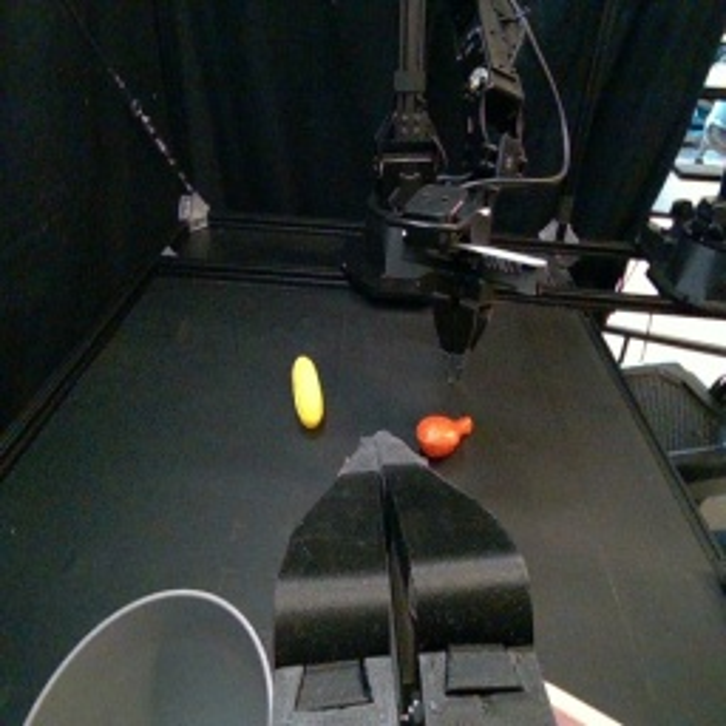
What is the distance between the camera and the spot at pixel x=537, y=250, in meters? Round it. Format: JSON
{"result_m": 0.89}
